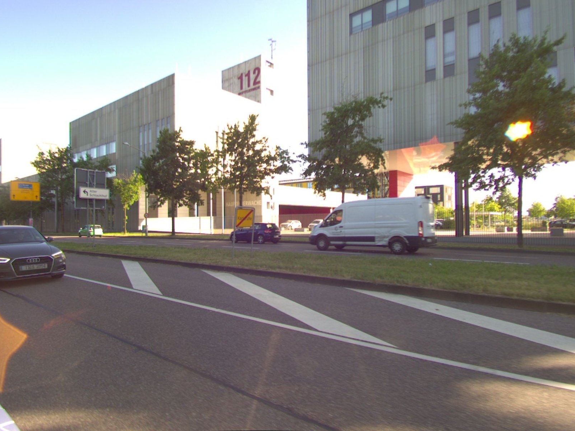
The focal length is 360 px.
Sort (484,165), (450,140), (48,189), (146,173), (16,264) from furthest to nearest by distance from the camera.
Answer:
(48,189)
(146,173)
(450,140)
(484,165)
(16,264)

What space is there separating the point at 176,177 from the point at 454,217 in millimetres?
27902

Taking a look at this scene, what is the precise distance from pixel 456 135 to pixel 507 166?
296 inches

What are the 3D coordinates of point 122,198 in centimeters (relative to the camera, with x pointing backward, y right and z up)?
(-4319, -2051, 201)

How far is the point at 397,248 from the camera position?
619 inches

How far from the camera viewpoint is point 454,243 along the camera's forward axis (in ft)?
47.1

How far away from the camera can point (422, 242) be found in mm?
15127

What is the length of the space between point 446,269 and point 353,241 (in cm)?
883

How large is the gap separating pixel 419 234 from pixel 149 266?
1061 centimetres

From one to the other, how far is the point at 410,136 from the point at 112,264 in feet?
80.2

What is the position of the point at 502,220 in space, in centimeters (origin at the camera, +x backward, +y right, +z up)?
(-2528, 1440, -35)

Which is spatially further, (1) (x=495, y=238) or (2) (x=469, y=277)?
(1) (x=495, y=238)

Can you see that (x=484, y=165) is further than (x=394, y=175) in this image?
No

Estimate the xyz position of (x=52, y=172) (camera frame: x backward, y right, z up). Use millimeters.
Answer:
(-51050, -35028, 6245)

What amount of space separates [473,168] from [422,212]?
21.3 feet

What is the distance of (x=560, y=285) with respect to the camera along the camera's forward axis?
6197 mm

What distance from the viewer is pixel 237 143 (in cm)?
2924

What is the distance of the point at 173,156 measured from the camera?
3417cm

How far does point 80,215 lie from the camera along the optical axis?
66216 millimetres

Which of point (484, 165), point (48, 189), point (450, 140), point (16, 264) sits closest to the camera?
point (16, 264)

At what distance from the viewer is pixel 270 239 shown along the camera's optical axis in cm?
2388

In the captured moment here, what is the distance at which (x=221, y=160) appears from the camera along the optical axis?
2974cm
